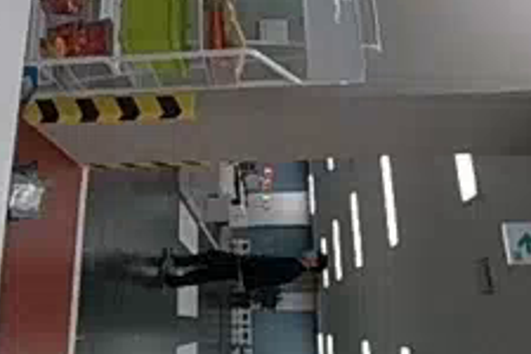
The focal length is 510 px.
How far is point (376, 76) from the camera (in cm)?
219.9
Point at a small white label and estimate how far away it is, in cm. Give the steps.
Location: (527, 239)
Edges: (528, 224), (530, 264)
Apparent size = sqrt((530 - 528)^2 + (264 - 224)^2) = 40 px
Physical size: about 21.9 cm
Depth = focal length * physical size / apparent size = 510 * 21.9 / 40 = 279.2 cm
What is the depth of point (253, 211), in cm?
1176.4
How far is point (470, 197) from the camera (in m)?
3.91
